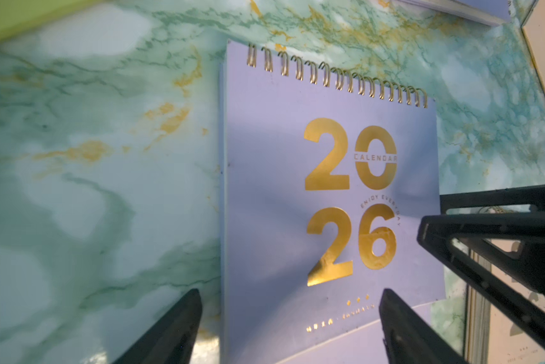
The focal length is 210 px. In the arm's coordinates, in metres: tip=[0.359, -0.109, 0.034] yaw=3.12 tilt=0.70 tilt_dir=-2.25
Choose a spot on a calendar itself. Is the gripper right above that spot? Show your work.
Calendar itself: pixel (330, 190)
Spot straight below the gripper: (275, 290)
Gap right in the image ≈ 0.032 m
Gap up in the image ≈ 0.046 m
Image right, in the arm's axes = (cos(yaw), sin(yaw)) = (cos(3.12), sin(3.12)) = (-1.000, 0.022)
Image up, in the arm's axes = (-sin(yaw), cos(yaw)) = (-0.022, -1.000)
Move = gap right × image right + gap up × image up = 0.032 × (-1.000, 0.022) + 0.046 × (-0.022, -1.000) = (-0.033, -0.045) m
New position = tip + move = (0.359, -0.109) + (-0.033, -0.045) = (0.326, -0.154) m
Length of the move = √((-0.033)² + (-0.045)²) = 0.056 m
Lined up (within 0.02 m)? 0.056 ≥ 0.02, so no
